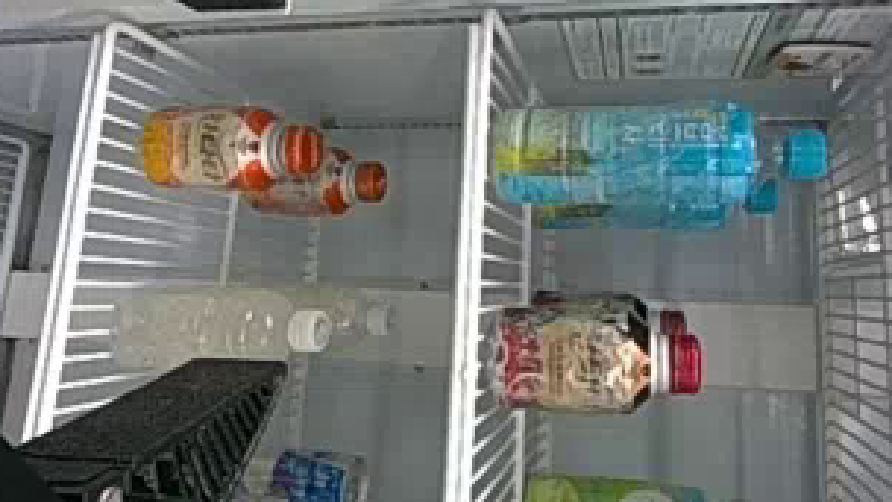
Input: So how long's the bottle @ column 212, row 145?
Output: approximately 13.3 cm
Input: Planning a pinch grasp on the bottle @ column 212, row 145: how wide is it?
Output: approximately 5.9 cm
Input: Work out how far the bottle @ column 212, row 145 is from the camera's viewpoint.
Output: approximately 46.5 cm
